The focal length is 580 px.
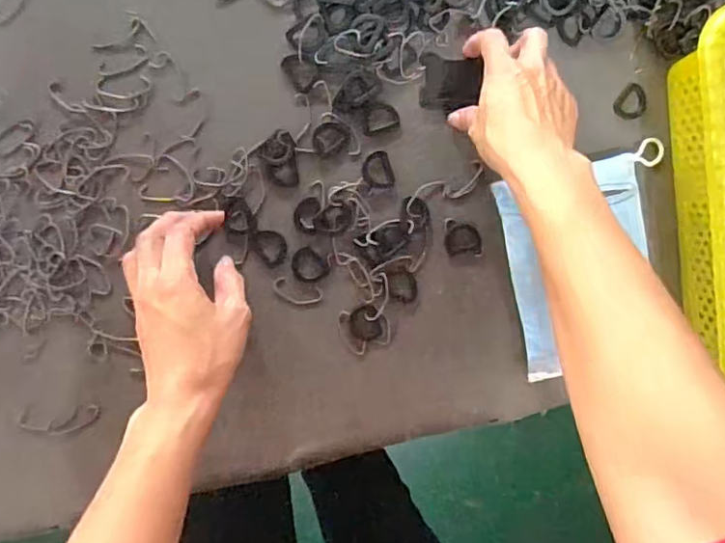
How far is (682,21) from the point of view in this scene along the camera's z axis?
45.3 centimetres

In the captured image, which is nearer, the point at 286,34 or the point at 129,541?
the point at 129,541

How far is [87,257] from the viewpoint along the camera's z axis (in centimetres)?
43.7

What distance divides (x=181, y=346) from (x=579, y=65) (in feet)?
1.22

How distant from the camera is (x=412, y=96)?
0.44 meters

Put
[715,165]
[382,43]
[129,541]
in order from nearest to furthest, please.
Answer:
[129,541]
[715,165]
[382,43]

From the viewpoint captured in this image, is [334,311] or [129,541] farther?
[334,311]

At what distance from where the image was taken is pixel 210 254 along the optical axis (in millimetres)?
440

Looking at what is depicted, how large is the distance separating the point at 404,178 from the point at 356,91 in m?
0.08

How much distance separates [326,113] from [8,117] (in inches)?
8.86

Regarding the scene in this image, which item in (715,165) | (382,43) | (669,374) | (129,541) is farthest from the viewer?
(382,43)

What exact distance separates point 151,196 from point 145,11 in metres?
0.14

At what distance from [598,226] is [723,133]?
6.59 inches

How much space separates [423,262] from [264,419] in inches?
6.74

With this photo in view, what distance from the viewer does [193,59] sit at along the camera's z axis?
0.43m

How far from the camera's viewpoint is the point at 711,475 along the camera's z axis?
237 millimetres

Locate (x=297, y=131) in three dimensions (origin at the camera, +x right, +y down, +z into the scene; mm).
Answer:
(-49, -107, 437)

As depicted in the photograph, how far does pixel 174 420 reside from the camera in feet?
1.09

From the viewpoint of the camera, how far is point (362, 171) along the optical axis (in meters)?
0.45

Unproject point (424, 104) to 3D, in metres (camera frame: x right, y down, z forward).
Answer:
(0.049, -0.131, 0.444)

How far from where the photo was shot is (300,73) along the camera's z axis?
0.43 meters

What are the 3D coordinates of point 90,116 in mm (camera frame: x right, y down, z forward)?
(-196, -113, 424)

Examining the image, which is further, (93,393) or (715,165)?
(93,393)
